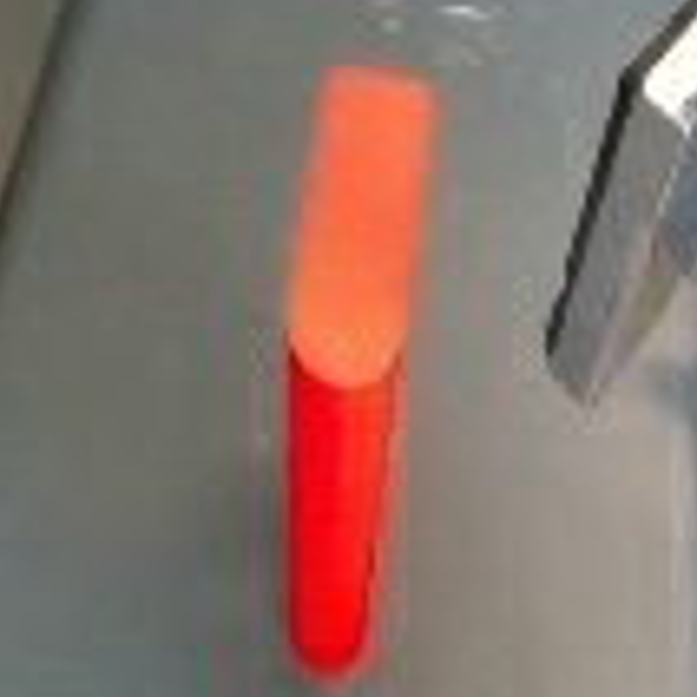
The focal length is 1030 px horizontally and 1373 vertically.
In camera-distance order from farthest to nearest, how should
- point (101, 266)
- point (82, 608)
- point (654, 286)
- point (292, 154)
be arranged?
point (292, 154), point (101, 266), point (82, 608), point (654, 286)

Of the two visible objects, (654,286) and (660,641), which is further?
(660,641)

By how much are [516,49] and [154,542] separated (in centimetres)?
17.1

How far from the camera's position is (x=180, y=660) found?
0.820ft

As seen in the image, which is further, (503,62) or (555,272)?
(503,62)

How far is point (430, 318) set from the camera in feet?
0.966

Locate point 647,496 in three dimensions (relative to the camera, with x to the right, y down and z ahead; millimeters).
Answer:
(77, 29, 275)

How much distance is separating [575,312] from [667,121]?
0.105ft

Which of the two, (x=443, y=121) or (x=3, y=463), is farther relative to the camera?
(x=443, y=121)

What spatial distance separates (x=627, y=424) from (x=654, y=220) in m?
0.170

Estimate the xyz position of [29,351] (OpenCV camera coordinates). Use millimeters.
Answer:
(-89, 1, 284)

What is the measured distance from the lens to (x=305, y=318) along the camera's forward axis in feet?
0.560

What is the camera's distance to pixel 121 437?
274mm

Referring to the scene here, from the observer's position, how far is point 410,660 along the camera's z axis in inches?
9.96

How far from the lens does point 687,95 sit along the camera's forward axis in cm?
11.0

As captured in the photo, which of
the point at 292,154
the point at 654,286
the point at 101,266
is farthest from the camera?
the point at 292,154

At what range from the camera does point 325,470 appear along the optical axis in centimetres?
18.5

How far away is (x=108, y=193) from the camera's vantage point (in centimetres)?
30.8

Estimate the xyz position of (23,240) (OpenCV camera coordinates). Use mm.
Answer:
(-97, -24, 299)

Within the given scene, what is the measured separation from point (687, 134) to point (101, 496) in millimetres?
191

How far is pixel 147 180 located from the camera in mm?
310

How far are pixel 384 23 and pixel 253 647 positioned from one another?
167 mm

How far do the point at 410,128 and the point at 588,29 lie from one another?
177 millimetres
